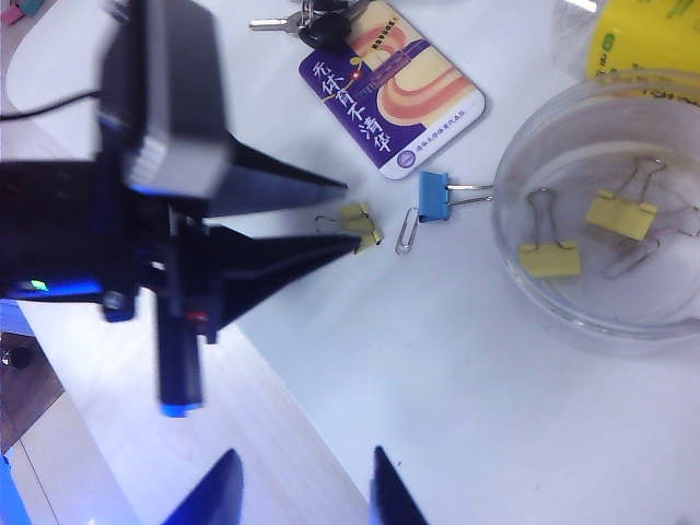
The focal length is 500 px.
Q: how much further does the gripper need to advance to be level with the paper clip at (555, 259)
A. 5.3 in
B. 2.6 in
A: A.
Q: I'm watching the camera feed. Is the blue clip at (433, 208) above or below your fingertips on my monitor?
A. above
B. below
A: A.
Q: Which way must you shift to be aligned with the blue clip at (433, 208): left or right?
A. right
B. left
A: A.
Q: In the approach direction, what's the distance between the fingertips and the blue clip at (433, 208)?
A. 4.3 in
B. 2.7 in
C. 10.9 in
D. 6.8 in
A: D.
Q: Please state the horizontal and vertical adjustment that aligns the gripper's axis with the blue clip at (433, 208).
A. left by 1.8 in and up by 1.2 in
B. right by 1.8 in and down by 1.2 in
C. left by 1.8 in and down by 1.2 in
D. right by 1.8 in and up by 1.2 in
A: B.
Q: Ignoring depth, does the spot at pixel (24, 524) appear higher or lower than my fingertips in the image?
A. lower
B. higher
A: A.
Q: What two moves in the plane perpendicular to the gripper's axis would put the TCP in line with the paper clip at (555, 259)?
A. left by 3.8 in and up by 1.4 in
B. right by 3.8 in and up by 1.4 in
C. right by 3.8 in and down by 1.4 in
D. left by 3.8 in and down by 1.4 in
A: C.
